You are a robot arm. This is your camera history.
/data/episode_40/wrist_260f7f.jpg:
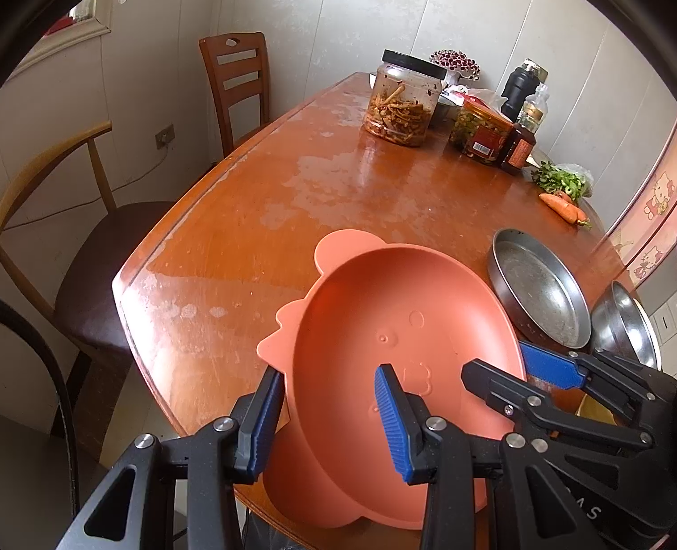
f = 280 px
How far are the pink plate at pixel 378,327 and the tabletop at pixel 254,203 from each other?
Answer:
14.4 cm
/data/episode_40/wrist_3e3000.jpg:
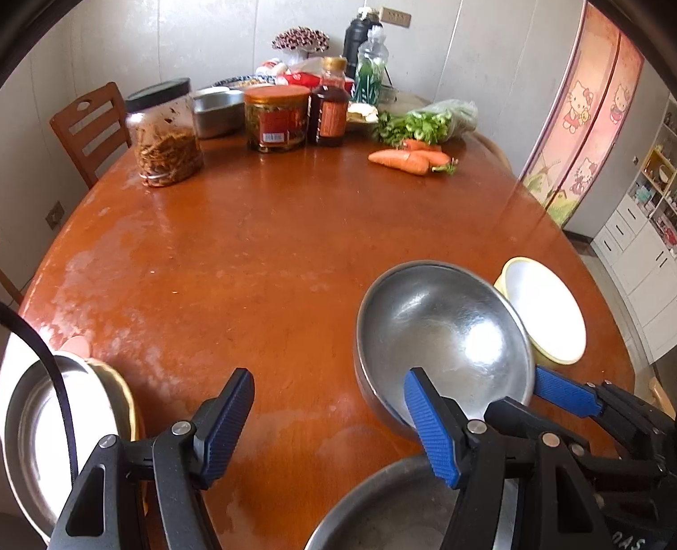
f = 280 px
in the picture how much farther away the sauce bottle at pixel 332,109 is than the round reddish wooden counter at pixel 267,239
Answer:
10.2 cm
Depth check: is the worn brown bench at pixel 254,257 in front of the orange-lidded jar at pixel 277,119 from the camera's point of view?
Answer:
Yep
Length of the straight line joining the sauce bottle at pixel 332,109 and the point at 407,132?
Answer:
15.0 cm
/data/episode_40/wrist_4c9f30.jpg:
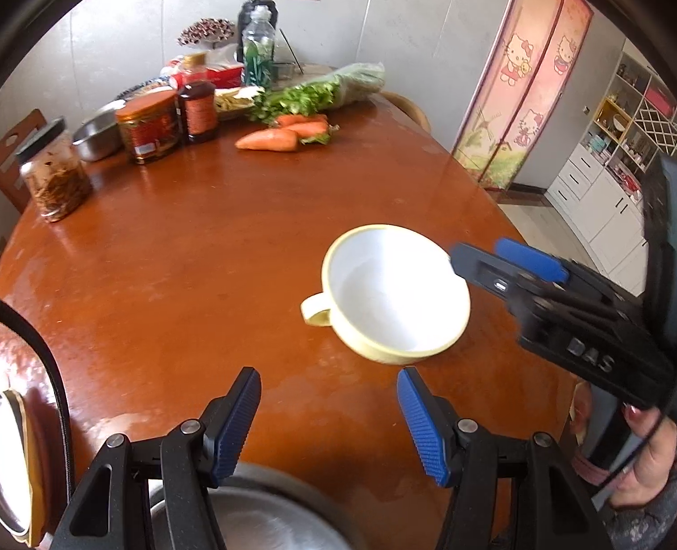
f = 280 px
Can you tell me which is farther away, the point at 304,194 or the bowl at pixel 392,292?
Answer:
The point at 304,194
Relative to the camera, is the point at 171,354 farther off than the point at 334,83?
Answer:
Nope
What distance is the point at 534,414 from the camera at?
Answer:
18.8 cm
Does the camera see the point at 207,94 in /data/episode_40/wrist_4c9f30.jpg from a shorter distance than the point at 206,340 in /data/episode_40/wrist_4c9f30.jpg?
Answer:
Nope
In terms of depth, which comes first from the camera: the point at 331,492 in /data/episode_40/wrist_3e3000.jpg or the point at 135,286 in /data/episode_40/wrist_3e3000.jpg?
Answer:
The point at 331,492 in /data/episode_40/wrist_3e3000.jpg
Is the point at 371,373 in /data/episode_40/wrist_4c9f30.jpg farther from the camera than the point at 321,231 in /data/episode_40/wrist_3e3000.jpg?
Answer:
Nope
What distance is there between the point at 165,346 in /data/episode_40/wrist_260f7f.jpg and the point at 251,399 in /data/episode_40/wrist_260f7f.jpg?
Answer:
7.6 cm
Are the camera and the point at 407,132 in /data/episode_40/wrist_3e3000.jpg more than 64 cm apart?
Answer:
Nope
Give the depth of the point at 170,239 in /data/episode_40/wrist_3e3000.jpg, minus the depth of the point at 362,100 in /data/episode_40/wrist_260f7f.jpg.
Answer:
-26.9 cm
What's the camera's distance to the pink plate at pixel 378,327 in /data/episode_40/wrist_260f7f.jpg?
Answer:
15.6 cm
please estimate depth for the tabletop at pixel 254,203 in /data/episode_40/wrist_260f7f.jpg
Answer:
21.7 cm
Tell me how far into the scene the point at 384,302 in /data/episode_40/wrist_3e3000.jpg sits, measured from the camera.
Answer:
16.2 cm
